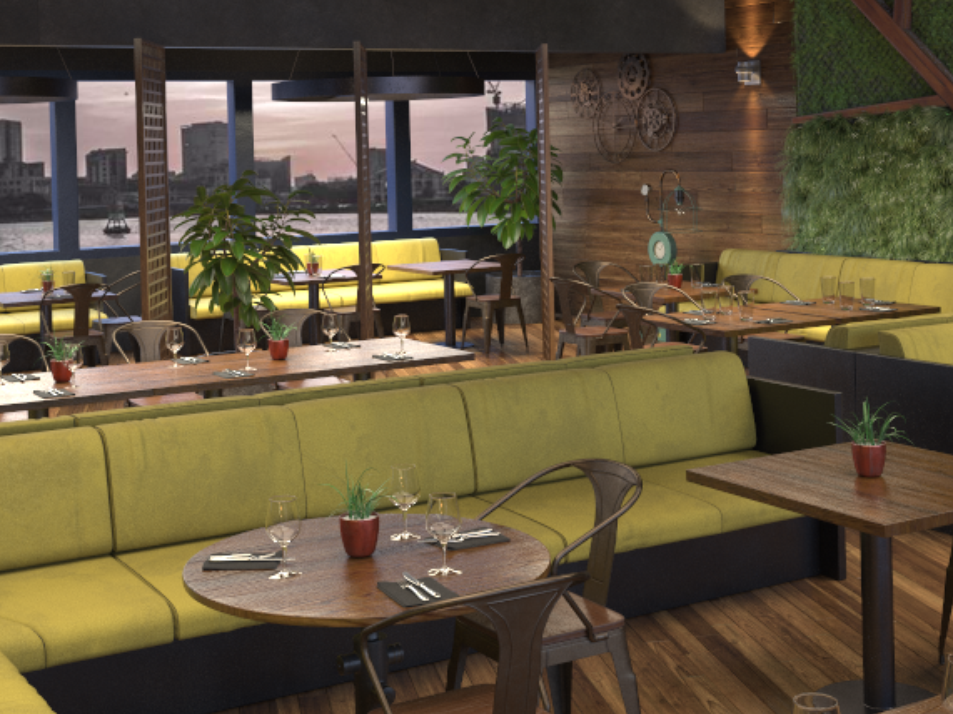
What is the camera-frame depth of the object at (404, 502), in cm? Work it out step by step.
Edges: (404, 467), (405, 540)
True span parallel to the image plane: about 21.5 cm
Span in the image = sqrt((405 - 404)^2 + (540 - 467)^2) = 73 px
Focal length: about 1480 px
Depth = focal length * true span / span in the image = 1480 * 21.5 / 73 = 435.9 cm
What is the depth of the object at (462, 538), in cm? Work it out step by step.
Edges: (431, 546), (504, 532)
True span parallel to the image plane: about 21.3 cm
Span in the image = sqrt((504 - 431)^2 + (546 - 532)^2) = 74 px
Depth = focal length * true span / span in the image = 1480 * 21.3 / 74 = 426.0 cm
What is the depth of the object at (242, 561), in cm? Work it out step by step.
Edges: (202, 562), (283, 562)
True span parallel to the image plane: about 22.4 cm
Span in the image = 283 - 202 = 81 px
Depth = focal length * true span / span in the image = 1480 * 22.4 / 81 = 409.3 cm
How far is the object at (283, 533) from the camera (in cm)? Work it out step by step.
Edges: (280, 498), (288, 577)
True span parallel to the image plane: about 21.3 cm
Span in the image = sqrt((288 - 280)^2 + (577 - 498)^2) = 79 px
Depth = focal length * true span / span in the image = 1480 * 21.3 / 79 = 399.0 cm
